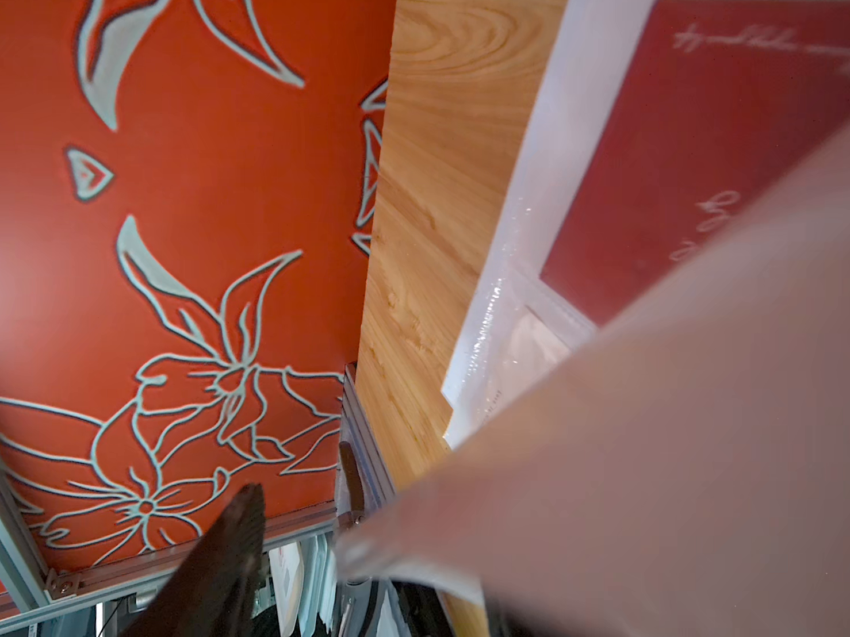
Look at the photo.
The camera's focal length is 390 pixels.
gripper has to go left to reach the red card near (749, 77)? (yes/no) no
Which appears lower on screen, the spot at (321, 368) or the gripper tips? the gripper tips
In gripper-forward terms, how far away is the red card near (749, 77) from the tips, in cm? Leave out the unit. 4.7
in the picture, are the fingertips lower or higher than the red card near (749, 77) lower
